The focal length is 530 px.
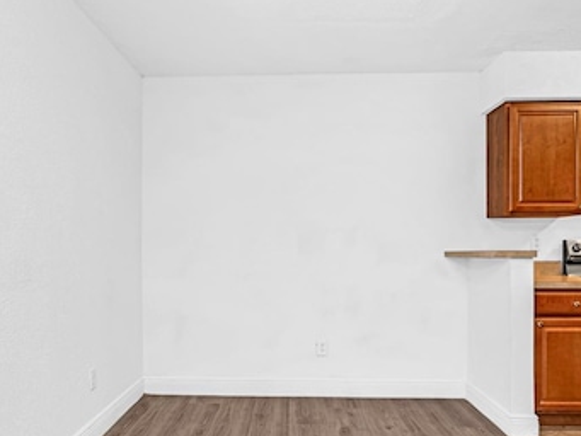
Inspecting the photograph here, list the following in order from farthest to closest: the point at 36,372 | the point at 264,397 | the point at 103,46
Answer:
the point at 264,397 > the point at 103,46 > the point at 36,372

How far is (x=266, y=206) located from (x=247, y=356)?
1.18m

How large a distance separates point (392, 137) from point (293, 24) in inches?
51.7

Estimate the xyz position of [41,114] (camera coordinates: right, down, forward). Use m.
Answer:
(-1.16, -0.47, 2.47)

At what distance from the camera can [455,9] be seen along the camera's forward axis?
3.09 m

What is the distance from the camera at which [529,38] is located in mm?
3549

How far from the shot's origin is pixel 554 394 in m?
3.39

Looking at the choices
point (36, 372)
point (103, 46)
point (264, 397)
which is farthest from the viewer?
point (264, 397)

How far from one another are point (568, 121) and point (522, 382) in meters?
1.80

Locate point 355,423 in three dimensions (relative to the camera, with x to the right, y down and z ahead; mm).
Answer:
(421, 1344, 3407)

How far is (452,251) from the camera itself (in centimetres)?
403

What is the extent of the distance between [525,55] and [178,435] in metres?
3.39

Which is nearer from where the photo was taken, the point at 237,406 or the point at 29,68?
the point at 29,68

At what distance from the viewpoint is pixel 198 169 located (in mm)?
4190

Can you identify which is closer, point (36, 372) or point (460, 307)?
point (36, 372)

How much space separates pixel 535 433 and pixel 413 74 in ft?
8.73

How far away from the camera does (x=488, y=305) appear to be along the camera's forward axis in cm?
370

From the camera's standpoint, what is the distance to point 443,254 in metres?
4.10

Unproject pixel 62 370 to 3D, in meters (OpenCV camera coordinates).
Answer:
(-1.15, 0.77, 2.58)

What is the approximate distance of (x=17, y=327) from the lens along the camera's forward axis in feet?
7.13

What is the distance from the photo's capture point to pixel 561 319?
11.3 feet

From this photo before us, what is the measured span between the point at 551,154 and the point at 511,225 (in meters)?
0.61
